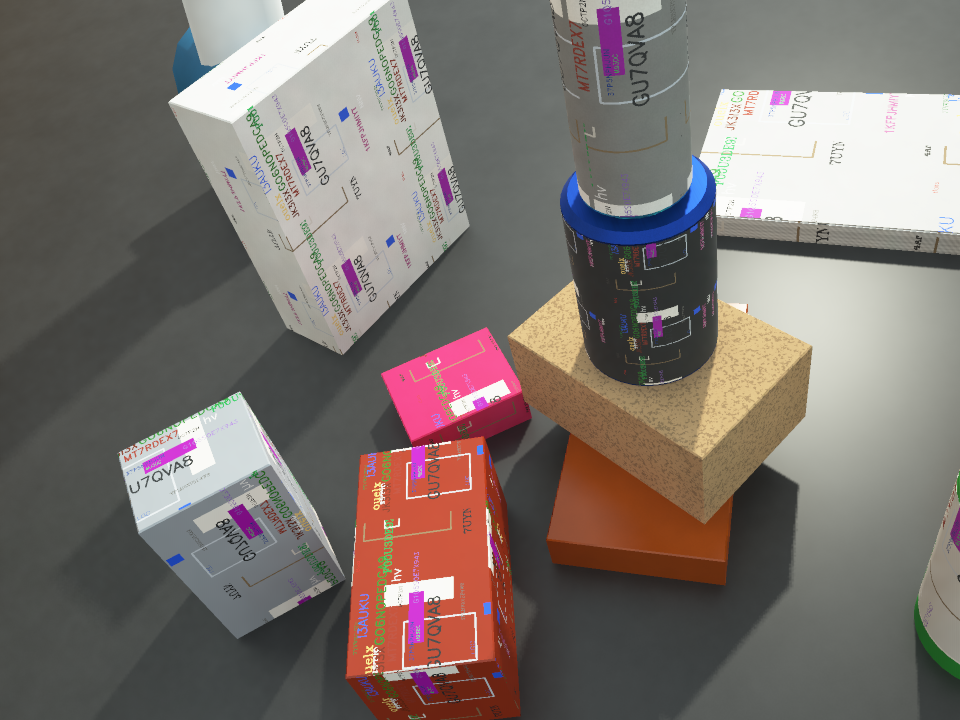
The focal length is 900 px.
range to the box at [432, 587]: 0.46 m
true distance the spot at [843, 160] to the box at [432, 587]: 0.46 m
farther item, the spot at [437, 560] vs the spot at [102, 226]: The spot at [102, 226]
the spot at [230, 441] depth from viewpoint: 0.48 m
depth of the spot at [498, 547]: 0.50 m
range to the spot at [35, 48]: 1.17 m
